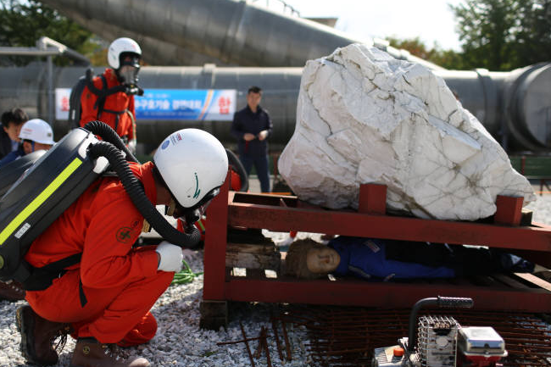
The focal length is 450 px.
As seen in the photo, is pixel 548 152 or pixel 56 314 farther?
pixel 548 152

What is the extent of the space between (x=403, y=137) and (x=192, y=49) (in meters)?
12.4

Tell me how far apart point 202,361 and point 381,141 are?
1.82 metres

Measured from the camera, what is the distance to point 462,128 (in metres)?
3.17

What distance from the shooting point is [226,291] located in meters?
2.93

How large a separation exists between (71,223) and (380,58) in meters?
2.39

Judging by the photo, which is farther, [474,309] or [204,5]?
[204,5]

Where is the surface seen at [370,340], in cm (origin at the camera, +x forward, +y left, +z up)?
(267, -57, -94)

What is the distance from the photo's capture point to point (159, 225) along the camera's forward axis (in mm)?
2035

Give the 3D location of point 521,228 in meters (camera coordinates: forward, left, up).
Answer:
(2.99, -1.66, -0.30)

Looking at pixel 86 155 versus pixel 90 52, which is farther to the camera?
pixel 90 52

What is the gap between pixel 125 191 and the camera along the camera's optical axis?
2.08 m

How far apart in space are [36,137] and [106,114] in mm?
796

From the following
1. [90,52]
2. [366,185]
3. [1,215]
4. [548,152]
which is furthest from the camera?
[90,52]

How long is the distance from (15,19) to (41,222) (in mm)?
23405

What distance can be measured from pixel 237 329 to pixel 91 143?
1.56 meters

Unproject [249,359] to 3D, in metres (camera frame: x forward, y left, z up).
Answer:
(2.56, 0.15, -1.01)

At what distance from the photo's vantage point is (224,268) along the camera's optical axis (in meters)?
2.92

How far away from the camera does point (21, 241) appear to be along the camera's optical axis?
2.01m

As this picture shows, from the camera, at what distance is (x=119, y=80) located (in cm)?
480

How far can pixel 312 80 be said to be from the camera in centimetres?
341

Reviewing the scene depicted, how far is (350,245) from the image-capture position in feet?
10.8

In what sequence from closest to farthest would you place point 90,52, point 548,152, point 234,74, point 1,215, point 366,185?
point 1,215 → point 366,185 → point 234,74 → point 548,152 → point 90,52
